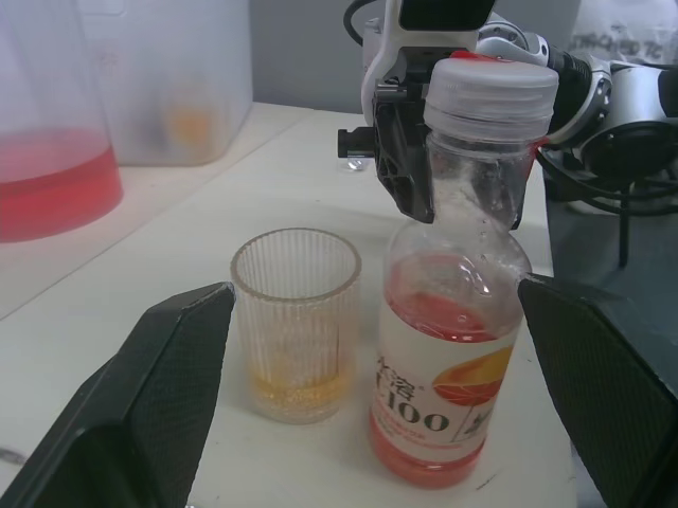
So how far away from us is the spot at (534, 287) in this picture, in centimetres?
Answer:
9.3 cm.
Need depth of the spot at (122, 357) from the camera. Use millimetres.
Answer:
65 mm.
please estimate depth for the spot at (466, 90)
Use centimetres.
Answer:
12.4 cm.
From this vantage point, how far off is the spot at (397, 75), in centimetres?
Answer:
19.3 cm.
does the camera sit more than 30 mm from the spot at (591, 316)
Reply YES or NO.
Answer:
YES.
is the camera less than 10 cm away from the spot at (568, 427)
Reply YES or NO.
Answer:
YES.
